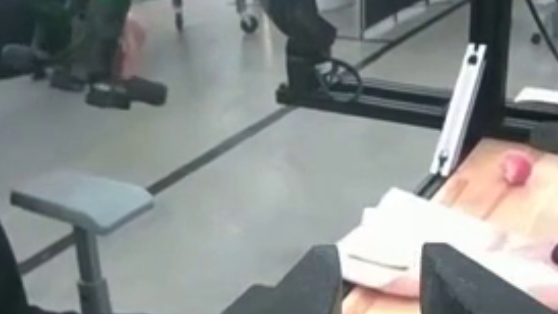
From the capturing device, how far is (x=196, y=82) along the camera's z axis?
3.58 m

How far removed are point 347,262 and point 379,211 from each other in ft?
0.23

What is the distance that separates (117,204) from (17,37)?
25.0 cm

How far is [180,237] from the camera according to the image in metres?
2.17

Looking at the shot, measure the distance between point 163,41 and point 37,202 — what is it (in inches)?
137.78

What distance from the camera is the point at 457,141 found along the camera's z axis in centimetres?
66.9

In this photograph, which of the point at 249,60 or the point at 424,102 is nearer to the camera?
the point at 424,102

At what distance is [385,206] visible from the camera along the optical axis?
57.4 cm

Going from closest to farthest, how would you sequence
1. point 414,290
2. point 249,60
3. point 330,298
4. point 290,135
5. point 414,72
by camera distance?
1. point 330,298
2. point 414,290
3. point 290,135
4. point 414,72
5. point 249,60

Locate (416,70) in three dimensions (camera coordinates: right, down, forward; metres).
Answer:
(0.705, -0.441, 3.342)

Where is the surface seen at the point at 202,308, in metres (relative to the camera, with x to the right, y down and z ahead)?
(-0.206, 0.416, 1.832)

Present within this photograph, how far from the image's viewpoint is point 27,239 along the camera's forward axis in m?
2.24

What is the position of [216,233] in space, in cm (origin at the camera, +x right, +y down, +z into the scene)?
(-19.9, 24.9, 218.1)

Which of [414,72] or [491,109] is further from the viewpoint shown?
[414,72]

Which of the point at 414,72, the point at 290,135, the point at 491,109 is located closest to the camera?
the point at 491,109

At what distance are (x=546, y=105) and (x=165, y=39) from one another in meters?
3.81

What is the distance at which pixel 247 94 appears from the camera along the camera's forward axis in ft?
11.05

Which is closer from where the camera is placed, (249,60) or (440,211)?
(440,211)

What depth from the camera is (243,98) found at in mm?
3310

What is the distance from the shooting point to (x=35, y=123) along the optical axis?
3.21 metres

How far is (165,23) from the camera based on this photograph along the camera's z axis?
15.486 feet

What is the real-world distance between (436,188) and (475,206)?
0.05 m

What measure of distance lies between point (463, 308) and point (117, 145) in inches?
113.58
